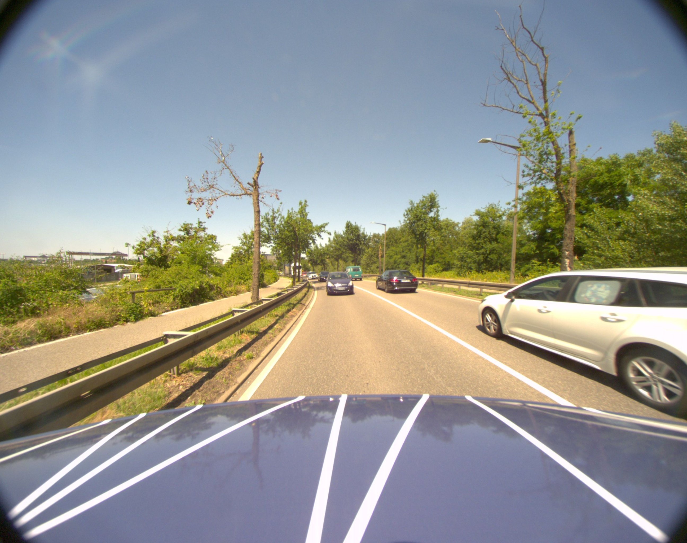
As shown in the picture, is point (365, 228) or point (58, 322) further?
point (365, 228)

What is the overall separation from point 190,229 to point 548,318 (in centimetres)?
2741

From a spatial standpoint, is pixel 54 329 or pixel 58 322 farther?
pixel 58 322

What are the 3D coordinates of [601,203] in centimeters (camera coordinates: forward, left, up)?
(1796, -1910, 527)

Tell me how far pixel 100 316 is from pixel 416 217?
709 inches

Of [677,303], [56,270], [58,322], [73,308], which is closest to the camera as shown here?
[677,303]

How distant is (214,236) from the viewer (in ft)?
74.1

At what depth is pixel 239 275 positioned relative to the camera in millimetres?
18366

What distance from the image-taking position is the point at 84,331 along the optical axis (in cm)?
541

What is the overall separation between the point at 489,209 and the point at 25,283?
37371 mm

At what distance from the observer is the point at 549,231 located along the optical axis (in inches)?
888

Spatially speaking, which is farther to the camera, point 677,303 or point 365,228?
point 365,228

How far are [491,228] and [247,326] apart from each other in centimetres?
3362

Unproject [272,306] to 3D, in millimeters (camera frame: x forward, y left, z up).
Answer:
(6495, 1944, -871)

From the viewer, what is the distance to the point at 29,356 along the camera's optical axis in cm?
433

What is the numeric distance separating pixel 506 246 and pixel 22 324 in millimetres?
36199

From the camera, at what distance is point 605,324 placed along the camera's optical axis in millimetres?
2890

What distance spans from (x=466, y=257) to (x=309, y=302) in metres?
26.9

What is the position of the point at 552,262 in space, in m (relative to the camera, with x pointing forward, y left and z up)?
(22.68, -19.52, 1.05)

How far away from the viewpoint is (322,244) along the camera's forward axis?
66.5 metres

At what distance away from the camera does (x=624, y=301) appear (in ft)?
9.19

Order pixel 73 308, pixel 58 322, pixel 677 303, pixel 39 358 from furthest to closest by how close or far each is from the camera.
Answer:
1. pixel 73 308
2. pixel 58 322
3. pixel 39 358
4. pixel 677 303

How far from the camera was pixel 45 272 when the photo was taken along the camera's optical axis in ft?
22.4
